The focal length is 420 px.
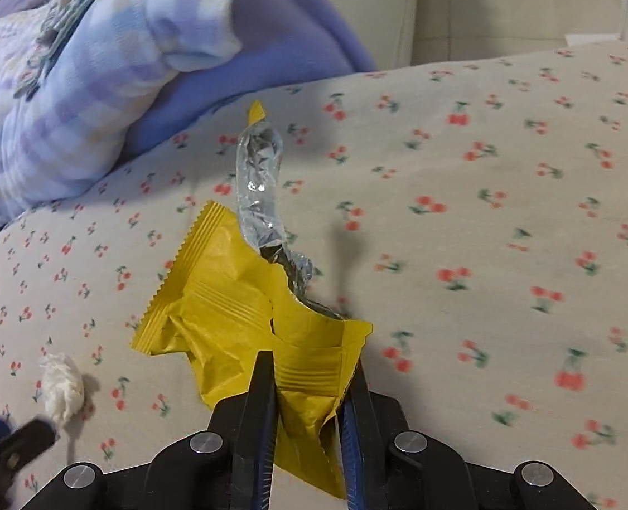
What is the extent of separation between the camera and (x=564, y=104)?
0.720 feet

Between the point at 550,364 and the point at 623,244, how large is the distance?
0.245 ft

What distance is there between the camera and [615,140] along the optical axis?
0.195 m

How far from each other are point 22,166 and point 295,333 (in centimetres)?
33.7

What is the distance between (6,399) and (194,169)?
0.736 ft

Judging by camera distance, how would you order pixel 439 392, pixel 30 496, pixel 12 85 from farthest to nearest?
1. pixel 12 85
2. pixel 30 496
3. pixel 439 392

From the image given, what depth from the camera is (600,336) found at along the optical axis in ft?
0.484

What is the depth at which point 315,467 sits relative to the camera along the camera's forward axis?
0.292 feet

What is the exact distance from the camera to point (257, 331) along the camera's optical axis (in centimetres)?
11.2

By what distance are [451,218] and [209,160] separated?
0.169 m

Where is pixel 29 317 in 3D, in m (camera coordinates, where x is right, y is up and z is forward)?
(-0.222, -0.049, 0.268)

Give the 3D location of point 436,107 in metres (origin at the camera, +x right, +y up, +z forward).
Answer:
(0.075, 0.089, 0.235)

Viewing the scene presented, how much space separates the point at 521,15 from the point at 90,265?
1.091 m

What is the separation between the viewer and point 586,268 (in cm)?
16.6

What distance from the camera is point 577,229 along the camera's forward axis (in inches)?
6.96

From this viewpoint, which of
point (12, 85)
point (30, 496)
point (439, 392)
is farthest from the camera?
point (12, 85)

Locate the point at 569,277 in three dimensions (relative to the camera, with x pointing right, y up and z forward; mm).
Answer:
(118, -11, 166)

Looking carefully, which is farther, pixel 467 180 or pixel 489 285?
pixel 467 180

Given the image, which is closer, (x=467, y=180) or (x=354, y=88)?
(x=467, y=180)

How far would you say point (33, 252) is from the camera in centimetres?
31.1

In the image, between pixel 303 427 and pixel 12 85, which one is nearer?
pixel 303 427

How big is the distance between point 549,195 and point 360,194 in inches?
4.08

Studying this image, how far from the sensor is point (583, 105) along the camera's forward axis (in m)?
0.215
